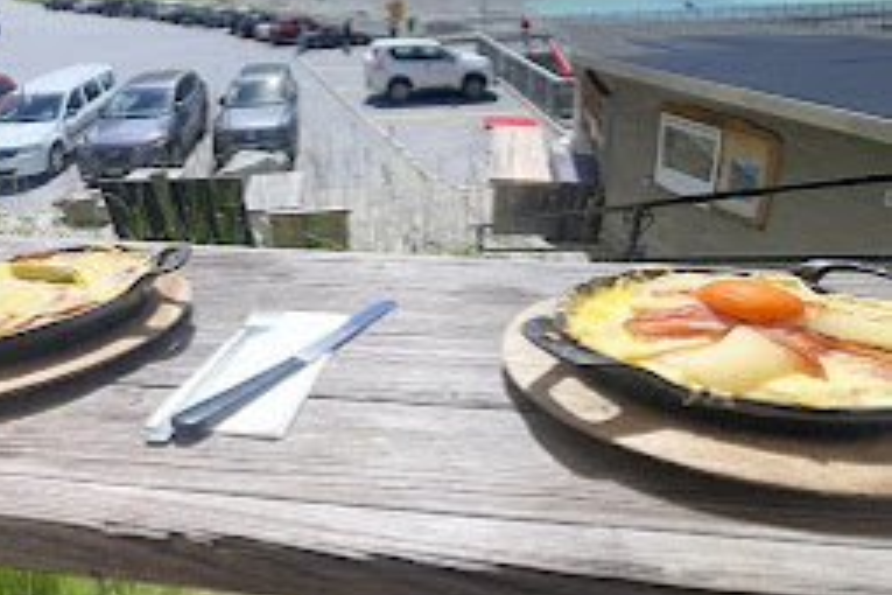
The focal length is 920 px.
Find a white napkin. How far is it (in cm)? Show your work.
Position in the image: (246, 365)
Edges: (148, 439), (344, 316)
Apparent size = √((344 - 148)² + (439 - 316)²) = 231 px
Physical size ≈ 15.3 cm
Depth = focal length · physical size / apparent size = 920 · 15.3 / 231 = 60.9 cm
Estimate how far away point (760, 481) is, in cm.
44.4
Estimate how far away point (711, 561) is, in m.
0.427
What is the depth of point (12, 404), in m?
0.555
